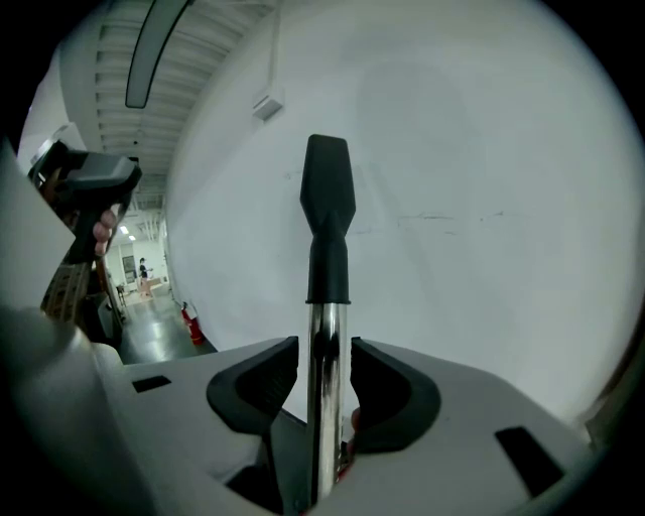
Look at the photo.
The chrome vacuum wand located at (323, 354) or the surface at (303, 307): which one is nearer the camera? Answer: the chrome vacuum wand located at (323, 354)
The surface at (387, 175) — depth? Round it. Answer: 22 cm
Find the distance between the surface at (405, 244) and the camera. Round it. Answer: 23 cm
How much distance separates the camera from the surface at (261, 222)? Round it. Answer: 41 cm
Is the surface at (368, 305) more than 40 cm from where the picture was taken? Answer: no
